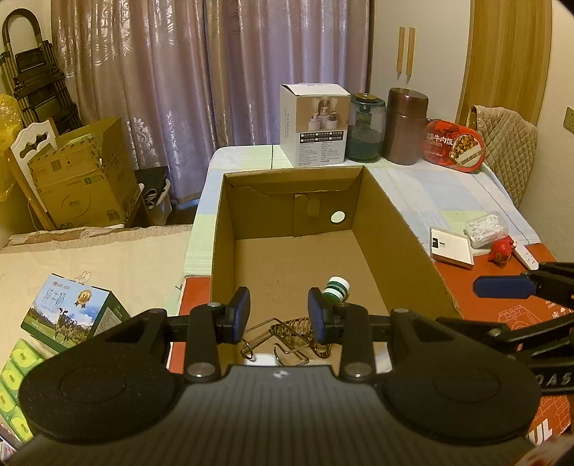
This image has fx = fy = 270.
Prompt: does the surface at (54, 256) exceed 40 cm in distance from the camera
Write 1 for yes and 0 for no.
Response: 1

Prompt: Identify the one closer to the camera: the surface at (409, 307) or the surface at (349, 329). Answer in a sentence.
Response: Looking at the surface at (409, 307) and the surface at (349, 329), the camera sits closer to the surface at (349, 329).

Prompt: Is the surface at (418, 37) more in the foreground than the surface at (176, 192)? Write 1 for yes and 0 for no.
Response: 1

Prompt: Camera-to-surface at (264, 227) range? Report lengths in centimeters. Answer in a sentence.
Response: The surface at (264, 227) is at a depth of 43.2 cm.

